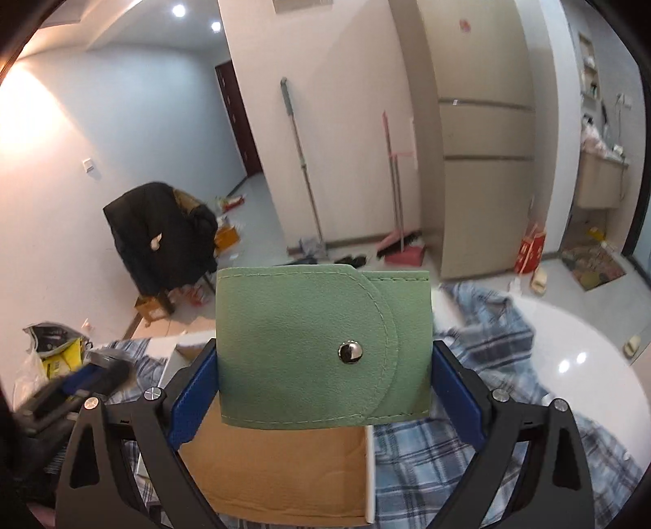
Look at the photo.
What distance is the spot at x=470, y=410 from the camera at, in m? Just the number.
0.063

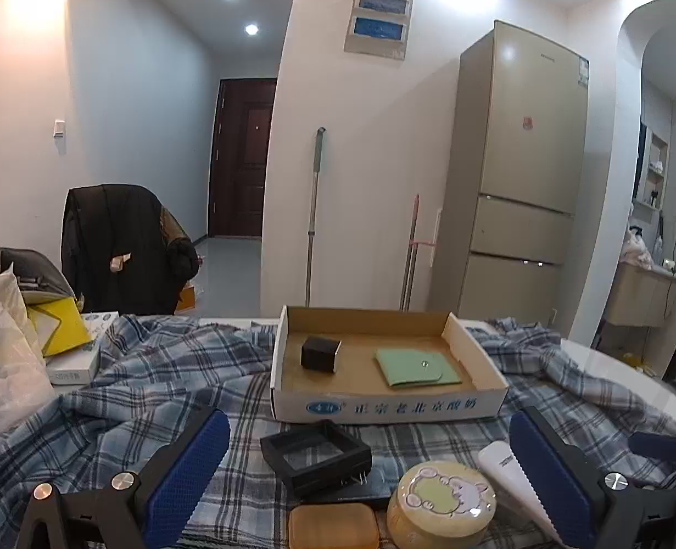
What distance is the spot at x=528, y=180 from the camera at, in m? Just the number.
1.233

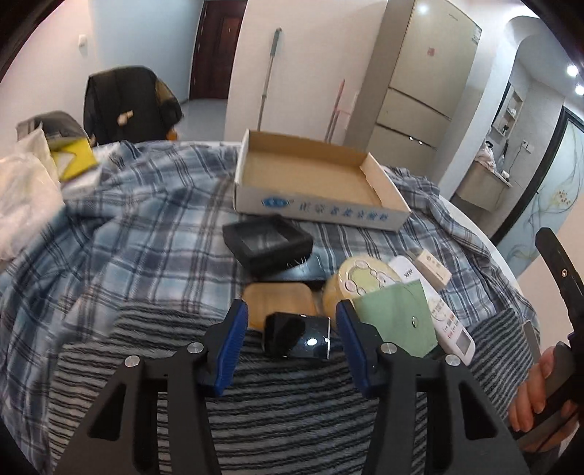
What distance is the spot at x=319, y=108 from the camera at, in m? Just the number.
1.441

